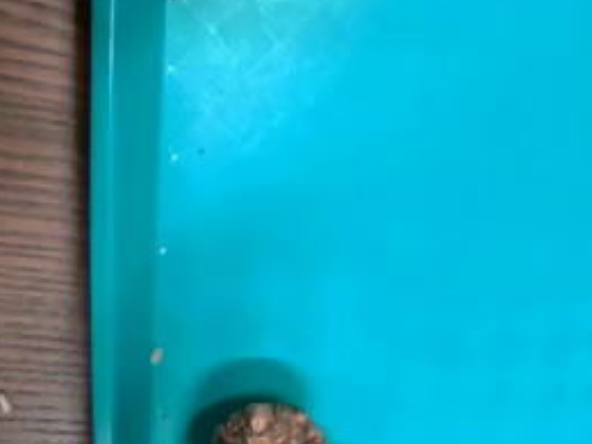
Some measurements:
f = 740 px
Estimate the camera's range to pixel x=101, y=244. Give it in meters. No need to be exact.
0.16 meters
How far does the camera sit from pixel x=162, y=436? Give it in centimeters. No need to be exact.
19 centimeters
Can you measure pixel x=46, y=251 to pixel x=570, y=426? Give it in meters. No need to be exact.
0.17 meters
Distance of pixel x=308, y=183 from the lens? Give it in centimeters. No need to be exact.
19 centimeters
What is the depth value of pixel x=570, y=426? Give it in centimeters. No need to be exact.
23 centimeters
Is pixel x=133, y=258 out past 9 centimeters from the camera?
Yes
